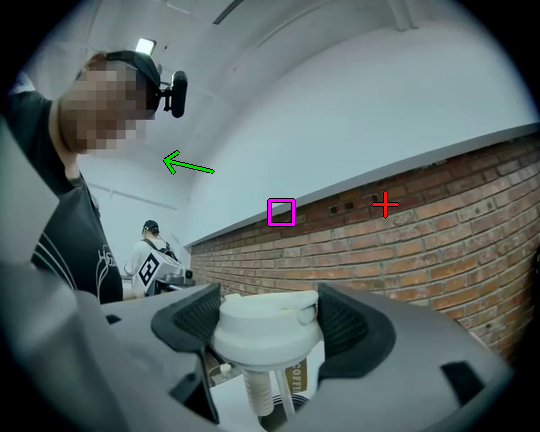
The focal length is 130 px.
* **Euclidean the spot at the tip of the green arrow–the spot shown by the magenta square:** 2.855 m
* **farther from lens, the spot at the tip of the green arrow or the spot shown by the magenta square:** the spot at the tip of the green arrow
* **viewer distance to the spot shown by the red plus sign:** 0.414 m
